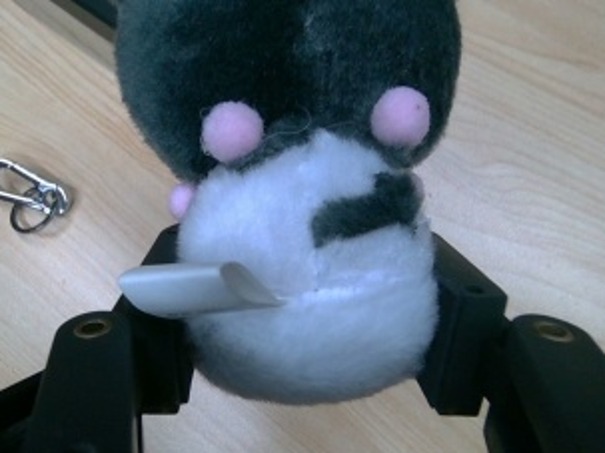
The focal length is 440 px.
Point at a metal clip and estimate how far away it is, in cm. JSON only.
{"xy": [46, 198], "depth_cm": 23.9}
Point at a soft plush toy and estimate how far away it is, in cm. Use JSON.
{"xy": [286, 94], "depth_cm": 6.7}
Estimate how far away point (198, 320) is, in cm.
7.6
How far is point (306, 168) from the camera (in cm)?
6.8
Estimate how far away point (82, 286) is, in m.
0.235
